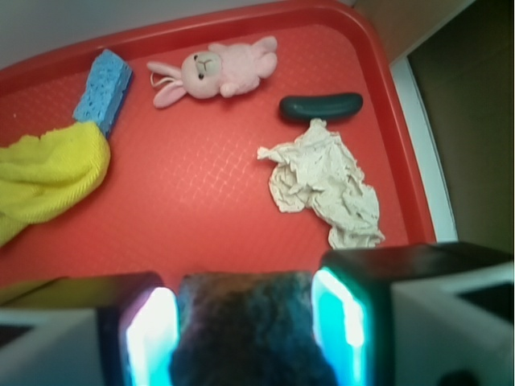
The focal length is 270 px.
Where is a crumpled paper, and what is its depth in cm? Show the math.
Pixel: (322, 185)
Edges: (293, 212), (360, 170)
Size in the image = sqrt((360 - 293)**2 + (212 - 170)**2) = 79 px
Actual size ~ 6.2 cm
Depth = focal length * actual size / size in the image = 270 * 6.2 / 79 = 21.2 cm
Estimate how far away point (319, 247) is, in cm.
22.5
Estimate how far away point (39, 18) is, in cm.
17.2
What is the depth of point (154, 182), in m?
0.22
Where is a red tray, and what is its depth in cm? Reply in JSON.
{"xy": [201, 209], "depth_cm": 22.1}
